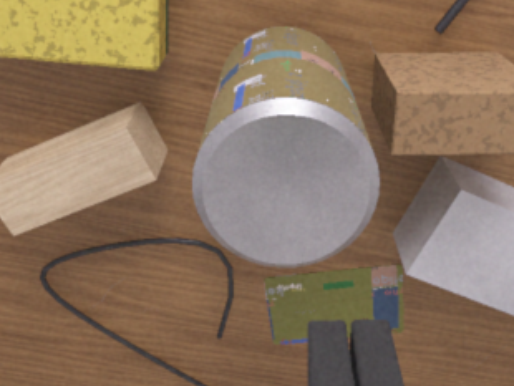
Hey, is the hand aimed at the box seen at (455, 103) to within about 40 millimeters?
no
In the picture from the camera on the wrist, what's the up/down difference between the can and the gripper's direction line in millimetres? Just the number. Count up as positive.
31
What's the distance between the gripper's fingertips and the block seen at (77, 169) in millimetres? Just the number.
192
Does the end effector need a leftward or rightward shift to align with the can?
left
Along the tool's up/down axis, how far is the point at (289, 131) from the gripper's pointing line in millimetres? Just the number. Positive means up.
39
